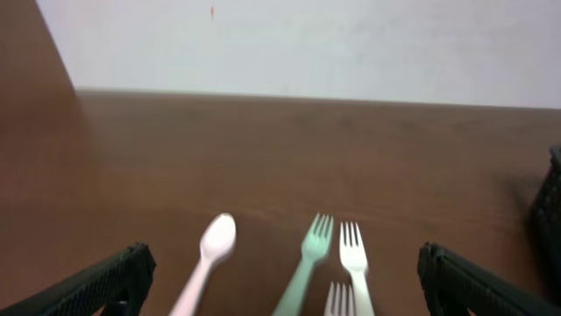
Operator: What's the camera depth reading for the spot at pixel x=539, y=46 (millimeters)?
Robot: 506 millimetres
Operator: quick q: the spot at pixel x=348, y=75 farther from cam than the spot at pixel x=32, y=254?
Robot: yes
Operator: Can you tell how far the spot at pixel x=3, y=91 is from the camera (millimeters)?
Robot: 507 millimetres
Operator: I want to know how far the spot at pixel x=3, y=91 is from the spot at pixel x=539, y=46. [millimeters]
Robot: 966 millimetres
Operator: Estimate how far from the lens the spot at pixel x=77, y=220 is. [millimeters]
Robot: 324 millimetres
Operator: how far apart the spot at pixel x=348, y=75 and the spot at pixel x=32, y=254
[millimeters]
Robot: 543 millimetres
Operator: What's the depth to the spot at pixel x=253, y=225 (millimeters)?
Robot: 319 millimetres
